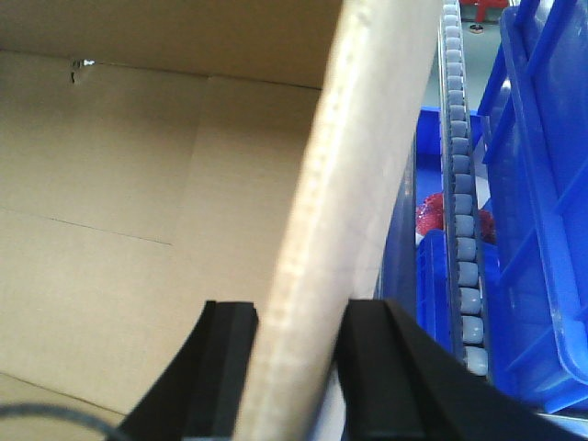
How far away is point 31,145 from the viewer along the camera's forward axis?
1.223 ft

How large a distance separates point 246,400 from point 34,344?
13.00 inches

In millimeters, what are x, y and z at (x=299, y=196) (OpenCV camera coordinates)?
(1, -2, 75)

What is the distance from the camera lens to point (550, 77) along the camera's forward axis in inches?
16.97

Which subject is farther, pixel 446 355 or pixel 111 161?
pixel 111 161

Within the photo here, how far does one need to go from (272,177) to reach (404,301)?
0.565 feet

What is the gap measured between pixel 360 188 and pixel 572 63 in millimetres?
400

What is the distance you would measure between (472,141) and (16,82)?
21.37 inches

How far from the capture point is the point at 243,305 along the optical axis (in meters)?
0.11

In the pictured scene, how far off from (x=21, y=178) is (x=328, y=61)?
26.5 centimetres

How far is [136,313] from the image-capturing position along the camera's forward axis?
32.9 cm

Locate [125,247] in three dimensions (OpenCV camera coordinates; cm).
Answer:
(-12.5, 3.1, 34.0)

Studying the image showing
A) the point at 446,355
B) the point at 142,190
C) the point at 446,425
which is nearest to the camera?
the point at 446,425

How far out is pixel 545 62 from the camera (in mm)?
449

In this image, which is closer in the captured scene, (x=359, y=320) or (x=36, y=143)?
(x=359, y=320)

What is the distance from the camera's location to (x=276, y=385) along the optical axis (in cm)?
7.2

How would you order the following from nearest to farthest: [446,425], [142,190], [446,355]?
1. [446,425]
2. [446,355]
3. [142,190]

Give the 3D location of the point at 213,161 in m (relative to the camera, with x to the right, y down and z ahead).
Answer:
(-0.059, -0.033, 0.335)

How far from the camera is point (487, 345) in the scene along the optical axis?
17.96 inches

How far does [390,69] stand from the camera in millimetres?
86

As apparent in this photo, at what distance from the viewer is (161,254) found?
13.10 inches

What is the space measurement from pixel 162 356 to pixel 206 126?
0.17 m
